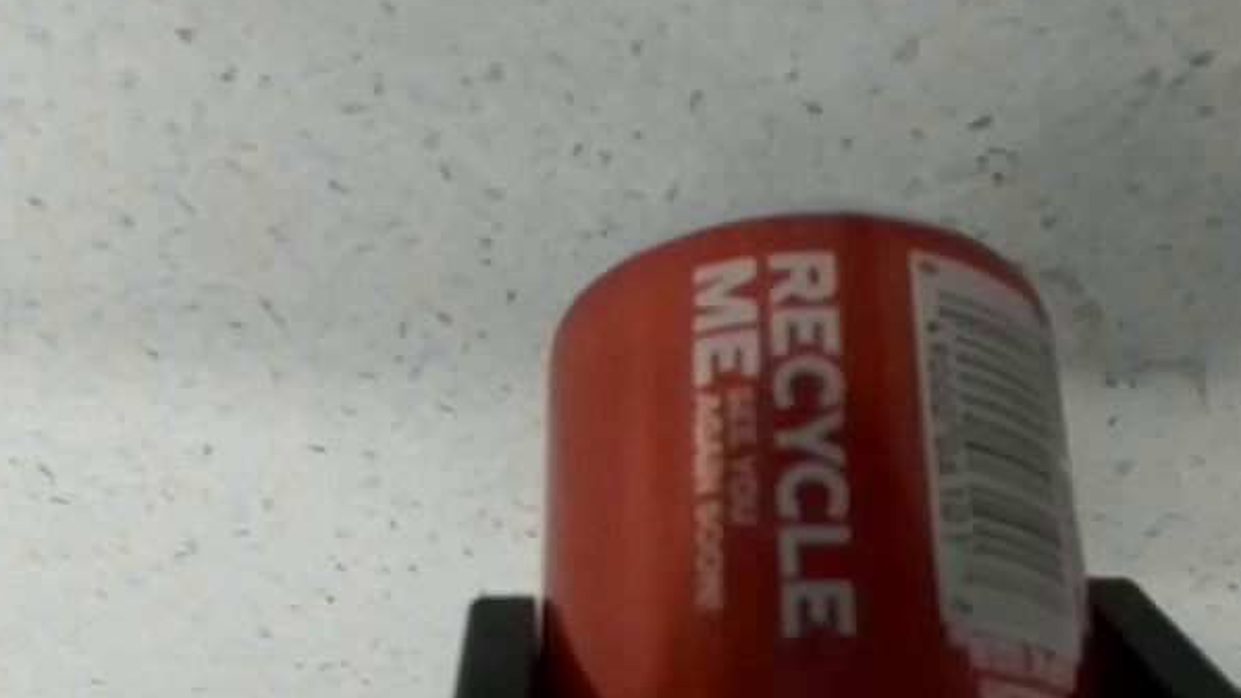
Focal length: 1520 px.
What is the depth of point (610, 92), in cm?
21.3
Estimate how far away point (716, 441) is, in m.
0.142
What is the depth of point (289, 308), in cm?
25.4
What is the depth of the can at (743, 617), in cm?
14.3
